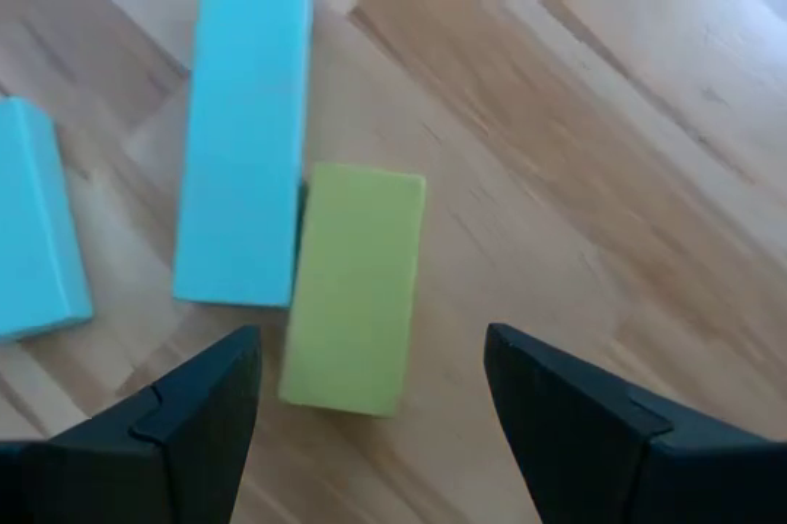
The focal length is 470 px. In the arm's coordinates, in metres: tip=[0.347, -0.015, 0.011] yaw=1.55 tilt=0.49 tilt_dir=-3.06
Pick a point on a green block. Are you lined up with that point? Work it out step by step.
Green block: pixel (359, 256)
Spot straight below the gripper: (377, 341)
Offset right in the image: about -0.004 m
Offset up in the image: about 0.021 m
Image right, in the arm's axes = (cos(yaw), sin(yaw)) = (cos(1.55), sin(1.55)) = (0.021, 1.000)
Image up, in the arm's axes = (-sin(yaw), cos(yaw)) = (-1.000, 0.021)
Move = offset right * image right + offset up * image up = -0.004 * (0.021, 1.000) + 0.021 * (-1.000, 0.021) = (-0.021, -0.004) m
Target = tip + move = (0.347, -0.015) + (-0.021, -0.004) = (0.326, -0.019) m
Length of the move = sqrt((-0.021)^2 + (-0.004)^2) = 0.021 m
Lined up (within 0.02 m)? 0.021 >= 0.02, so no
